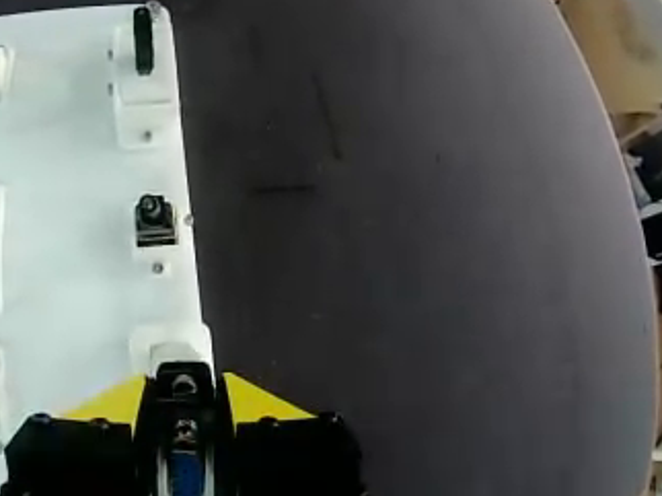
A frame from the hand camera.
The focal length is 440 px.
In this photo, of the multi-pin plug located at 181,459 and the black connector located at 157,221, the one closer to the camera is the multi-pin plug.
A straight line from the black connector located at 157,221 to the multi-pin plug located at 181,459 would be 10 centimeters long.
The range from the camera to the spot at pixel 173,75 is 18 centimeters.
The camera sees the spot at pixel 136,396 at a depth of 9 centimeters.
Comparing the spot at pixel 202,114 and the spot at pixel 140,272, the smaller distance from the camera belongs to the spot at pixel 140,272.
